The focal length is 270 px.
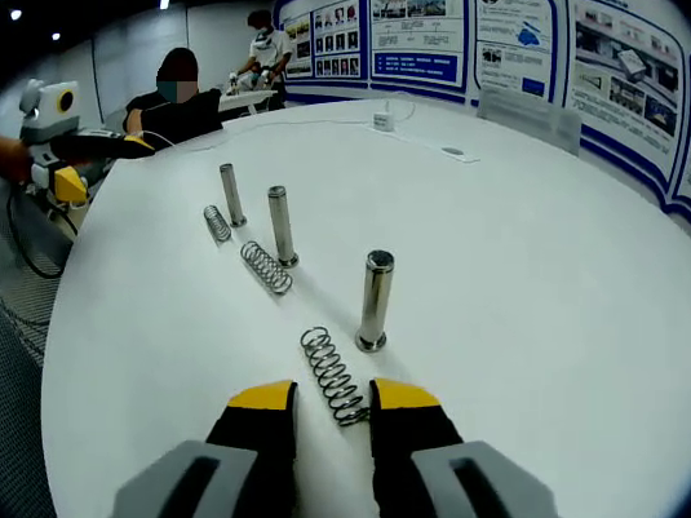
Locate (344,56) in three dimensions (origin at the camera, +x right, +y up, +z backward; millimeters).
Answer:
(9, 2426, -2601)

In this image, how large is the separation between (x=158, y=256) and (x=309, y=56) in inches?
161.06

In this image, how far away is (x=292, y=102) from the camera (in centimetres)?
403.0

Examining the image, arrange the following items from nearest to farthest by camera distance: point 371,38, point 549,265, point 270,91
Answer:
point 549,265
point 270,91
point 371,38

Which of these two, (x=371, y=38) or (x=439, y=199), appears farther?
(x=371, y=38)

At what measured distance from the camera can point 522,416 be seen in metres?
0.10

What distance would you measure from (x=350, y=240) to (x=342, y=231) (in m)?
0.01

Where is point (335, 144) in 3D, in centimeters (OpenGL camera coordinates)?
(-1.7, 19.9, -44.2)

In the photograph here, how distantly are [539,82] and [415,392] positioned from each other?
2.19 metres

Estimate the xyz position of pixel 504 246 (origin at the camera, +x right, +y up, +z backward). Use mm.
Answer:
(141, 11, -212)

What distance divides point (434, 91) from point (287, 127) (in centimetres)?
209.1

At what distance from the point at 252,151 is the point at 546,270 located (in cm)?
45.4

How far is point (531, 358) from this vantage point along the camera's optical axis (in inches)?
4.99

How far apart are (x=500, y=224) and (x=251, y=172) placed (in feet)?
1.03

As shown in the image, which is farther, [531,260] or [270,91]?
[270,91]

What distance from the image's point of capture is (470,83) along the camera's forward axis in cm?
170.1

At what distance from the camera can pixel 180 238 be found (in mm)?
223

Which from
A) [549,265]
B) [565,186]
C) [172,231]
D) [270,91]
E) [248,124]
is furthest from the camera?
[270,91]

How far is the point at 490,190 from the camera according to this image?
0.992 ft

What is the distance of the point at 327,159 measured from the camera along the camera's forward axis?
373 millimetres

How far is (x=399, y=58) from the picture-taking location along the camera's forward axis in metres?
2.08

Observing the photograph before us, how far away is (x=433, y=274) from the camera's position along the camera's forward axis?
18.6cm
